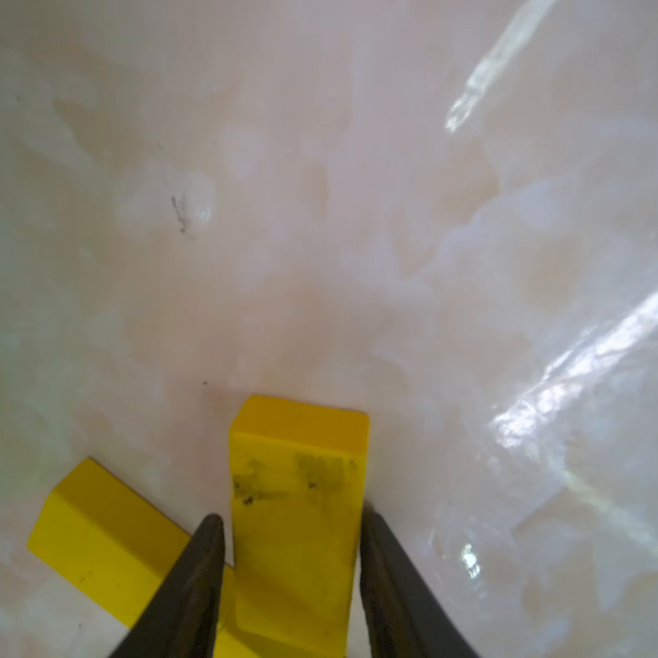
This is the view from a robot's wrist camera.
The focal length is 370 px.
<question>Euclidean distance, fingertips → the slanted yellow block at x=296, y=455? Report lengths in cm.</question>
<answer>3.0 cm</answer>
